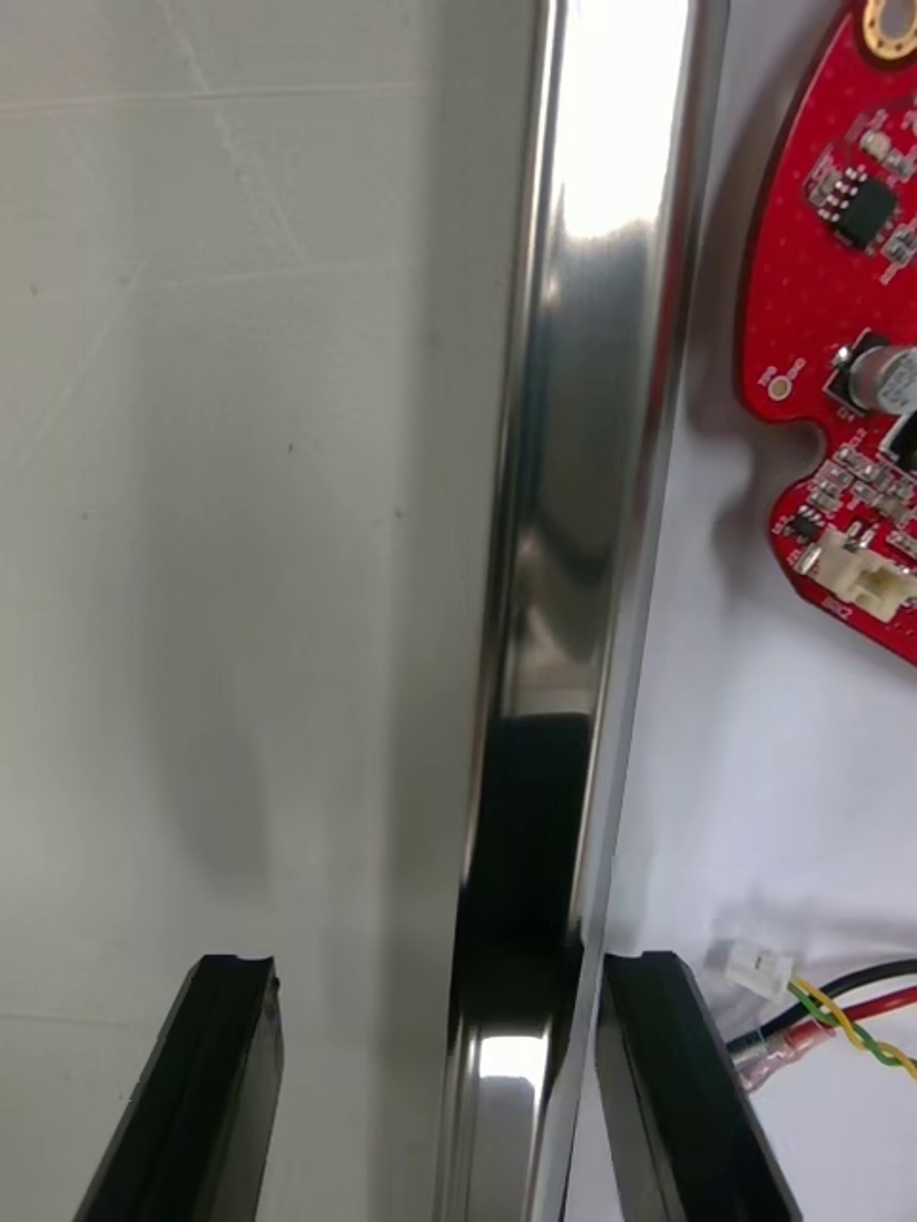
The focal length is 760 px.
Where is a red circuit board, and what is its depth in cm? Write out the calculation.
Location: (810, 291)
Endpoints: (827, 50), (827, 610)
Span in pixels = 610 - 50 = 560 px
Actual span: about 5.3 cm
Depth = focal length * actual span / span in pixels = 760 * 5.3 / 560 = 7.2 cm
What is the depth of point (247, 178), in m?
0.082
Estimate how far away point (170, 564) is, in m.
0.097
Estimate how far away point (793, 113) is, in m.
0.067
